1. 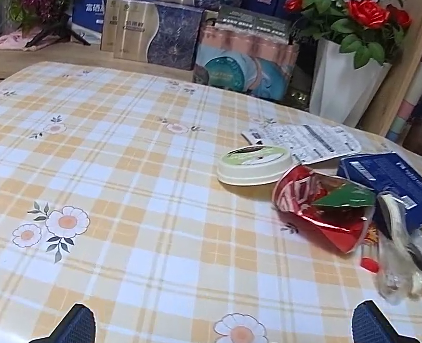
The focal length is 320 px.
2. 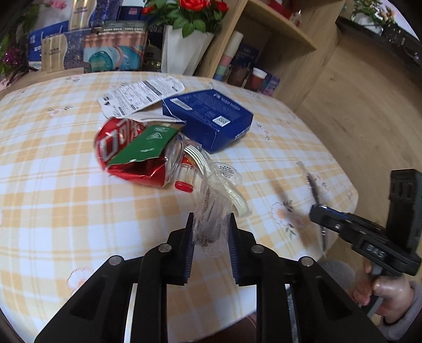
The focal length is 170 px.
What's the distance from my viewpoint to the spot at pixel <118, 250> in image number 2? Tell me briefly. Maybe 5.1 in.
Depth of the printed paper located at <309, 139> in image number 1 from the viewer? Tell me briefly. 18.3 in from the camera.
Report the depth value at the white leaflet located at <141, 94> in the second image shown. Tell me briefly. Somewhere near 11.0 in.
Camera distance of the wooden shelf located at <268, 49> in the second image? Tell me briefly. About 28.5 in.
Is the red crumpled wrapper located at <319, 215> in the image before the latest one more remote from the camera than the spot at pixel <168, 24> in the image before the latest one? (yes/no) No.
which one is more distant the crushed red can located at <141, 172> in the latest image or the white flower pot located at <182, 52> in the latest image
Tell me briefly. The white flower pot sits farther back.
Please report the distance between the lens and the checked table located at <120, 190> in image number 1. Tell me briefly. I'd estimate 12.2 in.
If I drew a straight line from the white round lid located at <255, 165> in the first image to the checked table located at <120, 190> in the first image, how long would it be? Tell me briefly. ~5.4 in
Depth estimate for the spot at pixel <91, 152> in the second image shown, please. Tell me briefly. Around 7.2 in.
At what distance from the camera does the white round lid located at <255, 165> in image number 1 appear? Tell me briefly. The white round lid located at <255, 165> in image number 1 sits about 12.7 in away.
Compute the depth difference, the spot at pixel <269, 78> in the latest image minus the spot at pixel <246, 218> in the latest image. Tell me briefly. It's 19.2 in deeper.
